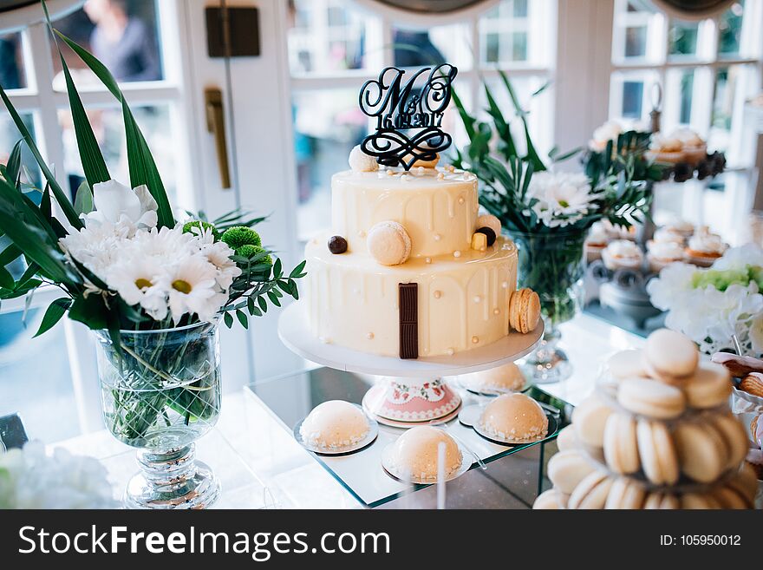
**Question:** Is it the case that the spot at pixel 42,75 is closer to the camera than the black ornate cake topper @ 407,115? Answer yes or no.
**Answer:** No.

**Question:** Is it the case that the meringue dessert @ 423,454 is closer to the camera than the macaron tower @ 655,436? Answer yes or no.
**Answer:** No.

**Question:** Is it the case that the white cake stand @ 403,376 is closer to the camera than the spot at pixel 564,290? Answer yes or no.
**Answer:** Yes.

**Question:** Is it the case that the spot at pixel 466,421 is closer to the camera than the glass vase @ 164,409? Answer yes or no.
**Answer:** No.

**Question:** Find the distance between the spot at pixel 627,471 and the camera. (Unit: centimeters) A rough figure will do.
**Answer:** Around 86 cm.

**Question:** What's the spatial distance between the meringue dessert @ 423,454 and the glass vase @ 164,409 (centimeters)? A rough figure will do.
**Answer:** Close to 26 cm.

